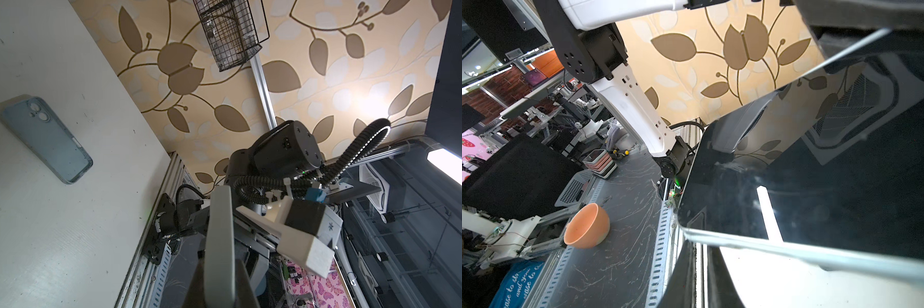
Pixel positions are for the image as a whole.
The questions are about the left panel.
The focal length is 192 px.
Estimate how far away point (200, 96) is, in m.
0.678
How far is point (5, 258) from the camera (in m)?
0.260
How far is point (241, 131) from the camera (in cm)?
74.7
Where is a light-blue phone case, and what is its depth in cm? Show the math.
Location: (47, 137)
Endpoints: (32, 151), (62, 122)
Size in the image = √((62 - 32)² + (151 - 122)²) = 42 px
Real size ≈ 7.6 cm
Depth = focal length × real size / size in the image = 192 × 7.6 / 42 = 34.7 cm
